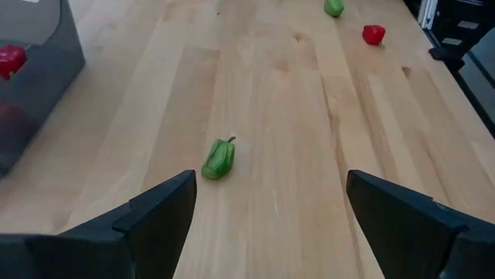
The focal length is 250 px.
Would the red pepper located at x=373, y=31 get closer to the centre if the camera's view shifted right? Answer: yes
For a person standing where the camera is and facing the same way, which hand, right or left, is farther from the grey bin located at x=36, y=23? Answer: right
